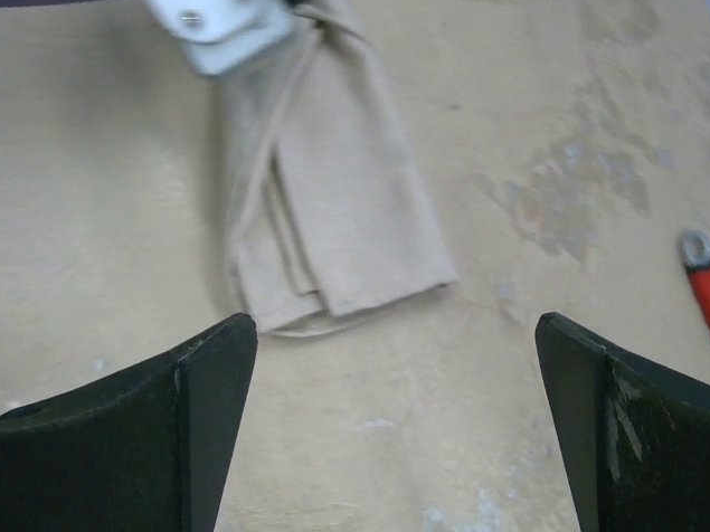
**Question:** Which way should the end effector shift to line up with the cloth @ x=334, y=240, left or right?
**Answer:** Left.

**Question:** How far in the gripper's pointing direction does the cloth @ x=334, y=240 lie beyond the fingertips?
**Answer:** Approximately 13.2 cm.

